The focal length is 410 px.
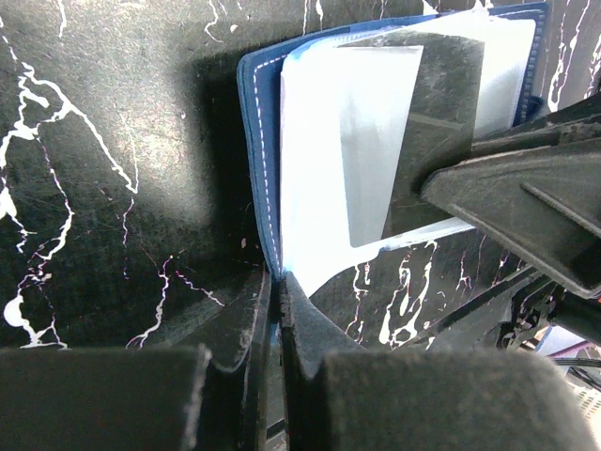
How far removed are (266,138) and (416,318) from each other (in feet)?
0.643

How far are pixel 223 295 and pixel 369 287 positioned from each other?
0.090 m

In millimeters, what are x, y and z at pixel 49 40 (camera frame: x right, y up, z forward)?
(-59, 43, 91)

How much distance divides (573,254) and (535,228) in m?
0.021

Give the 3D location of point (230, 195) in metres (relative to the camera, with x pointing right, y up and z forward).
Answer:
(-0.024, 0.010, 0.140)

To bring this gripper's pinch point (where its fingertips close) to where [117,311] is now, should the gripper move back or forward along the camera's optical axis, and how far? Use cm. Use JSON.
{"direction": "back", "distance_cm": 2.0}

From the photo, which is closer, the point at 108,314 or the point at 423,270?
the point at 108,314

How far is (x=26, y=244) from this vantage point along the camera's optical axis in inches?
4.11

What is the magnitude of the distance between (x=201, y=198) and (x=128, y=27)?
5.4 cm

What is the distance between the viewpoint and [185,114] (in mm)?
119

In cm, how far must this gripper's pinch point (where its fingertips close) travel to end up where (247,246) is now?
1.6

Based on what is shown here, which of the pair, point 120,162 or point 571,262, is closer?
point 120,162

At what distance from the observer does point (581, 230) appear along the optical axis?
165mm

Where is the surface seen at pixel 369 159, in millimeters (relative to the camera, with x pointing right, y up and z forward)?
(26, 25, 154)

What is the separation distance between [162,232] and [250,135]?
1.78 inches

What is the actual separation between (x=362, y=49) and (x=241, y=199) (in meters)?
0.063

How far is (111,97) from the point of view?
0.104 m

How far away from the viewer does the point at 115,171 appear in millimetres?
112

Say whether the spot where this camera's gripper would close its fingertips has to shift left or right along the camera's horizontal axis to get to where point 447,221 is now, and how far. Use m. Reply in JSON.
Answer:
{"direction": "right", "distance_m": 0.077}

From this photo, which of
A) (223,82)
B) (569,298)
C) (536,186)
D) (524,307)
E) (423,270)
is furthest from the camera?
(569,298)

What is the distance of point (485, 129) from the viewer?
174mm

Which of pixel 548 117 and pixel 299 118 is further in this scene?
pixel 548 117

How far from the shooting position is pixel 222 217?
5.54 inches

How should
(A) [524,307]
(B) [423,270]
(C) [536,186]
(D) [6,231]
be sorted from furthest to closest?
(A) [524,307] > (B) [423,270] > (C) [536,186] > (D) [6,231]

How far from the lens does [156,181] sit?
121mm

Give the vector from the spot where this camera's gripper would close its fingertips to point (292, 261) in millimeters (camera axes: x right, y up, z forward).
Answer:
(7, 7, -9)

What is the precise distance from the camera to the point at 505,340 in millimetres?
395
